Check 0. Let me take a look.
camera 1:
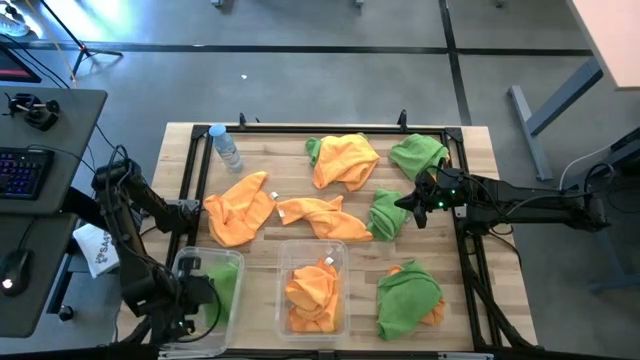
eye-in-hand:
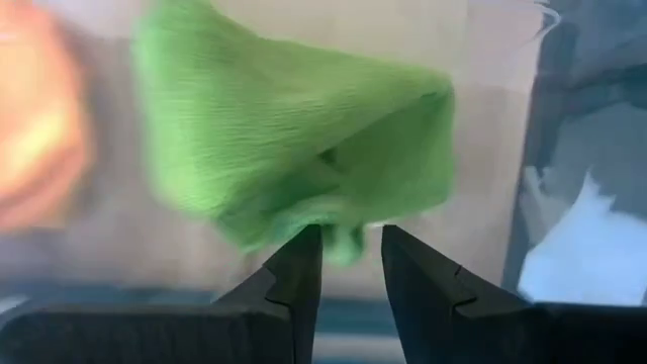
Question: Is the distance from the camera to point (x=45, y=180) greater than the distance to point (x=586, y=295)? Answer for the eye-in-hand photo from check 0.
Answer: No.

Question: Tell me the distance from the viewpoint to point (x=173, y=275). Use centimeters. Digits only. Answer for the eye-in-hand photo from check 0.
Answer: 25.5

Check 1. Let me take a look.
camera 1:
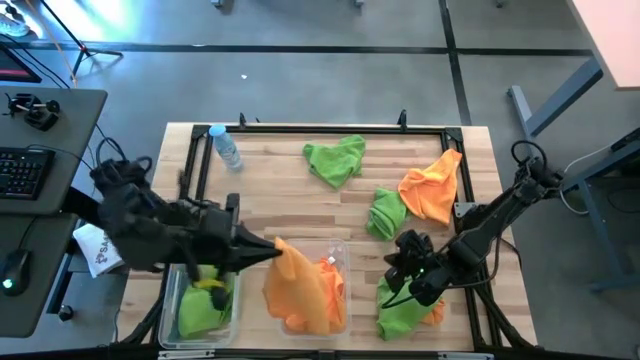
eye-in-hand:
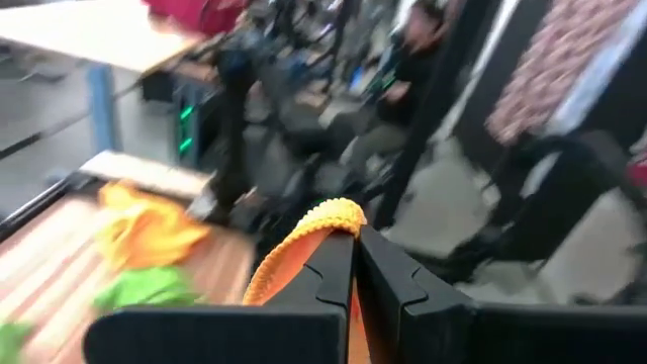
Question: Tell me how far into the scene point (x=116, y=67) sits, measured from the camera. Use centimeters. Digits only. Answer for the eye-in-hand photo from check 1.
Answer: 129.6

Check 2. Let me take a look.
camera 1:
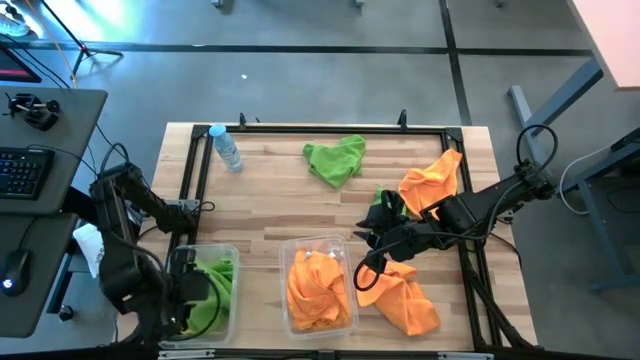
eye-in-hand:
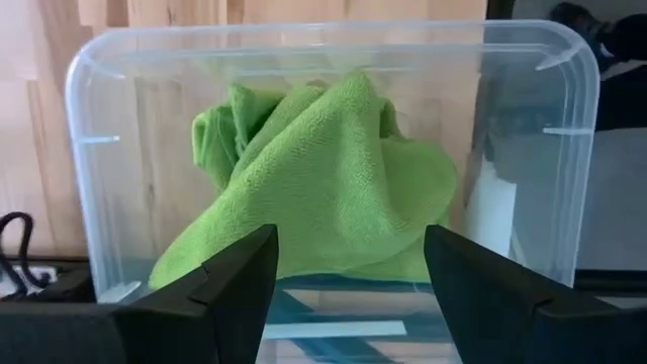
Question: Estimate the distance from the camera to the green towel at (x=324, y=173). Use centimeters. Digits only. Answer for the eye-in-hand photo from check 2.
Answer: 18.9

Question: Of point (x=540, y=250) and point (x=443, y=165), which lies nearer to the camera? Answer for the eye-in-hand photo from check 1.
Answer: point (x=540, y=250)

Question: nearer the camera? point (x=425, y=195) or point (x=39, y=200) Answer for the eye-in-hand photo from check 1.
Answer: point (x=39, y=200)

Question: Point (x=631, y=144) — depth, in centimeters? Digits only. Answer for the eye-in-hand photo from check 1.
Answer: 114.9

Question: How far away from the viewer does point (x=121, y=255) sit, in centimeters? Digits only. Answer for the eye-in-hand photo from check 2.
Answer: 33.4

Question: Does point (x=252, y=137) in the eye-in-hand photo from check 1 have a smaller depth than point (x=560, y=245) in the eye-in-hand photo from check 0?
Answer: No.

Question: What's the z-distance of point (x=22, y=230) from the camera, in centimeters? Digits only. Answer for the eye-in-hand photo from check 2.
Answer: 32.8

